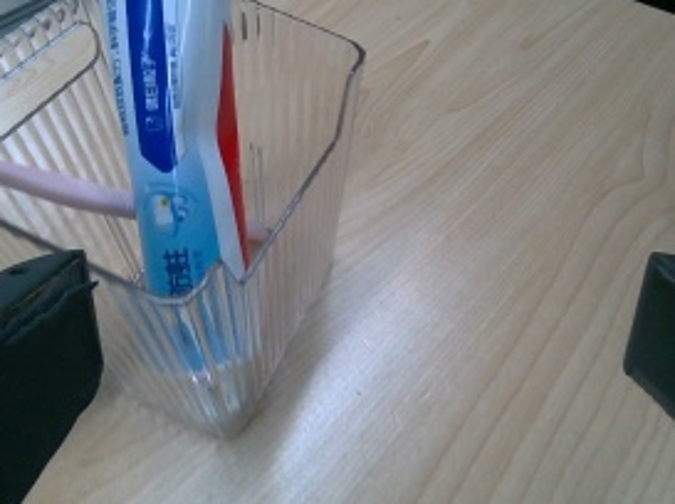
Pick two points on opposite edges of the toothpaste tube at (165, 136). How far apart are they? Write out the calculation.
True span ≈ 3.4 cm
Opposite edges: (126, 139), (235, 132)
Span in the image = √((235 − 126)² + (139 − 132)²) = 109 px
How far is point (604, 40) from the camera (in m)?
0.368
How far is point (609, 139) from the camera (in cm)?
30.9
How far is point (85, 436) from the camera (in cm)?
20.2
